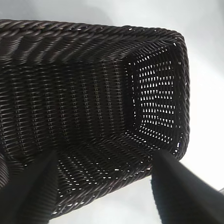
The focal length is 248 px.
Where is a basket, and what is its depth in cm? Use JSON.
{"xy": [70, 106], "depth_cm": 35.8}
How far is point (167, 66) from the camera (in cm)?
36.8
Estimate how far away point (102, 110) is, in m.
0.391
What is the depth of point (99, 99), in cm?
38.6
